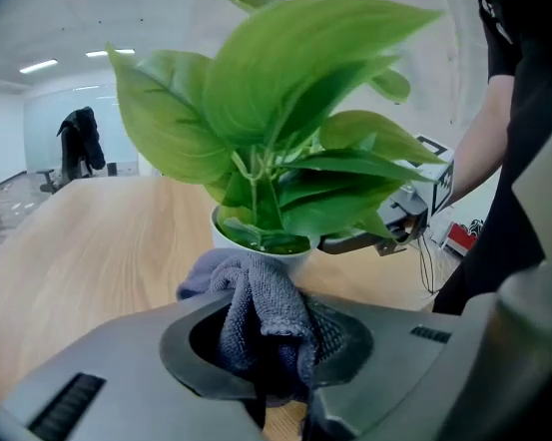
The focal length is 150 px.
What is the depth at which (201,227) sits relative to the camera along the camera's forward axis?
0.919 ft

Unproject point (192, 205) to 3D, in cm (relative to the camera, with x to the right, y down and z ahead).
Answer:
(-21.8, -4.0, 35.6)

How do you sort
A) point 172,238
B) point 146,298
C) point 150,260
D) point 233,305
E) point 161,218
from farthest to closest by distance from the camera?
point 161,218
point 172,238
point 150,260
point 146,298
point 233,305

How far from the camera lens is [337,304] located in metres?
0.083

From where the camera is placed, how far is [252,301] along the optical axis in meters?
0.083

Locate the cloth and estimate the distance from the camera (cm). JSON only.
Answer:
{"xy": [261, 301], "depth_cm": 8.0}

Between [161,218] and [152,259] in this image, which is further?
[161,218]

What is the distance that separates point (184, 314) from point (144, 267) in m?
0.169

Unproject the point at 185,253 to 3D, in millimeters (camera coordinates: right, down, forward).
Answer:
(-142, 54, 209)

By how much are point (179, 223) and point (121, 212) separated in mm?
160

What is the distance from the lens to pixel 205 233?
0.874ft

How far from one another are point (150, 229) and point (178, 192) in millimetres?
216

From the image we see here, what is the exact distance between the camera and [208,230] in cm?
27.7

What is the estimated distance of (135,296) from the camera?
0.403ft

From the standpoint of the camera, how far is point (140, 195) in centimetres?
33.3

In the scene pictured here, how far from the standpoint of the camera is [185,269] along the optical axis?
185mm

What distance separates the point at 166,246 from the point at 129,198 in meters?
0.266

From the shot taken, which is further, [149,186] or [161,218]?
[149,186]
